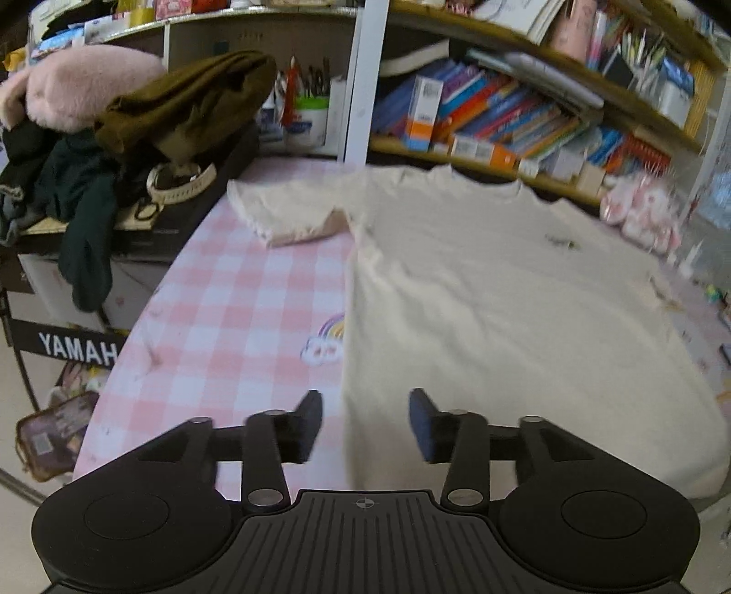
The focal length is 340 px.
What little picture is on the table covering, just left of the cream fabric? It is a small rainbow with a cloud.
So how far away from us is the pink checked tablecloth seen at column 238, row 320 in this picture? It's about 10.8 inches away.
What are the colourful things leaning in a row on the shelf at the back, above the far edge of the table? They are books.
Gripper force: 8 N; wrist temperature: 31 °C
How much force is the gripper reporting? 8 N
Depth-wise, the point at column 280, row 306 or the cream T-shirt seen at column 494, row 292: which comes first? The point at column 280, row 306.
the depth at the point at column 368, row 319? Depth: 11.6 inches.
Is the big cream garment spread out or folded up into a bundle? Spread out
